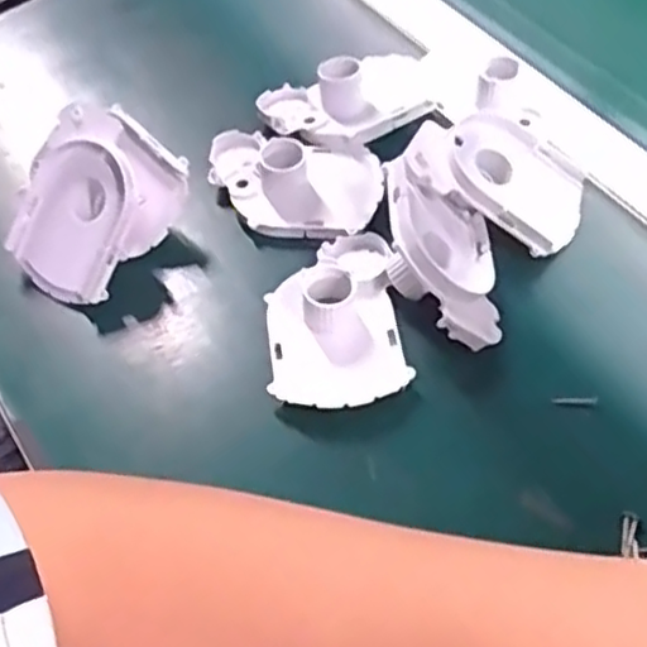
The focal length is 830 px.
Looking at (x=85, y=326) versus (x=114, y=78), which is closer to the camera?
(x=85, y=326)

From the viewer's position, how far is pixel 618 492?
15.28 inches

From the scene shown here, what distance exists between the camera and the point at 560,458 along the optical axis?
1.304ft

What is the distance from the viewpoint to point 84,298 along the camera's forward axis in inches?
17.48

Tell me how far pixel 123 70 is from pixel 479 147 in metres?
0.245

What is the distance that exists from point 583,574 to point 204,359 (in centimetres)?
23.1

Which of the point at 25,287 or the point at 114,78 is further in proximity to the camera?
the point at 114,78

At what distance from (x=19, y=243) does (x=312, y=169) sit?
0.171 meters

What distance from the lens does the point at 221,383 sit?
414 mm

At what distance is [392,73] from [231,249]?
0.147 metres

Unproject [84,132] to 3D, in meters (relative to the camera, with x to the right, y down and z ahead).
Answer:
(-0.129, -0.103, 0.444)

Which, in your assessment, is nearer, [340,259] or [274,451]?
[274,451]

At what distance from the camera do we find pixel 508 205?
18.04 inches

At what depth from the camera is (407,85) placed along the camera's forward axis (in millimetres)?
509

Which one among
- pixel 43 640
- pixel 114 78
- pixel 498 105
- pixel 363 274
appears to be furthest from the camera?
pixel 114 78

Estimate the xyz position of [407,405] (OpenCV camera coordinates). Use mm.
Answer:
(41, 40, 408)

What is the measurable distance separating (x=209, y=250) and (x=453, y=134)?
0.149 metres

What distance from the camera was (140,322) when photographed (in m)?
0.461

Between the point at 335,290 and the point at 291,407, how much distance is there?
0.063 metres

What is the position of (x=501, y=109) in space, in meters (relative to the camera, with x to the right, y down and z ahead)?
(0.102, -0.124, 0.497)

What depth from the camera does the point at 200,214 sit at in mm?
488

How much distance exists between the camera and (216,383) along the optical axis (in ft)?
1.358

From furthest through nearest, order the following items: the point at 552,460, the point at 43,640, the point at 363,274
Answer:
the point at 363,274
the point at 552,460
the point at 43,640
